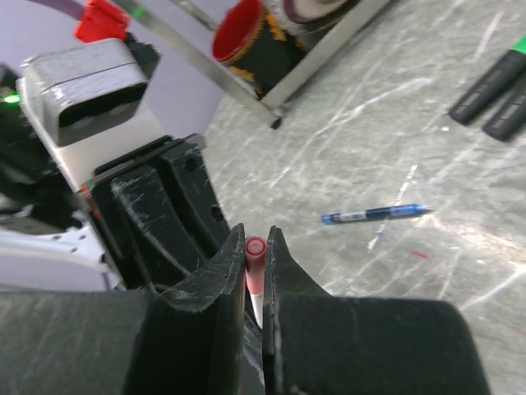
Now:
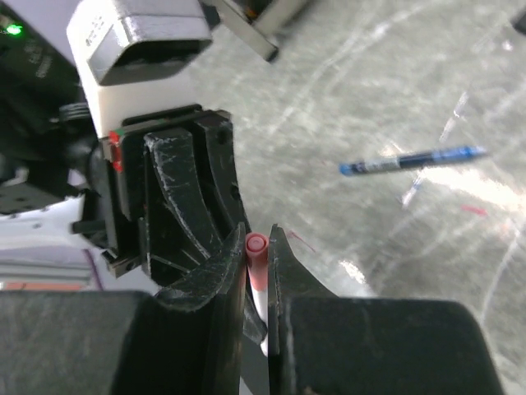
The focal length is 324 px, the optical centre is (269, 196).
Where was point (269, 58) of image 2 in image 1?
[272, 126]
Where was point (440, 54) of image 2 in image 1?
[399, 131]
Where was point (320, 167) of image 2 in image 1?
[307, 217]
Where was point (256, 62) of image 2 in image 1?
[262, 128]
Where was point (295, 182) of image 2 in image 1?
[287, 228]
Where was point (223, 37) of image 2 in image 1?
[239, 106]
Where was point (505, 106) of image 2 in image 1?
[443, 174]
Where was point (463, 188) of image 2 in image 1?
[412, 236]
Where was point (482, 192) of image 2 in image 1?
[425, 240]
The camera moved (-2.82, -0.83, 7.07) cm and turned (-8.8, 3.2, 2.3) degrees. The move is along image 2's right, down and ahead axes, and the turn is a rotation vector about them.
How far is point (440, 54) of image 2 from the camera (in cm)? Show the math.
In image 1: (399, 131)
Lens distortion: small
Corrected for the turn = (399, 131) rotated by (8.8, -3.2, -2.3) degrees = (380, 74)
Disparity in x = 380 − 440 = -60 px
Pixels from centre = 380 − 269 = 111 px
Depth = (focal length × move right − pixels from centre × move ahead) / disparity = (324 × (-2.82) − 111 × 7.07) / (-60) = (-913.68 − 784.77) / (-60) = -1698.45 / (-60) = 28.3 cm
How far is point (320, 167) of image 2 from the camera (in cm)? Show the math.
In image 1: (307, 217)
Lens distortion: small
Corrected for the turn = (307, 217) rotated by (8.8, -3.2, -2.3) degrees = (289, 166)
Disparity in x = 289 − 320 = -31 px
Pixels from centre = 289 − 269 = 20 px
Depth = (focal length × move right − pixels from centre × move ahead) / disparity = (324 × (-2.82) − 20 × 7.07) / (-31) = (-913.68 − 141.4) / (-31) = -1055.08 / (-31) = 34.0 cm
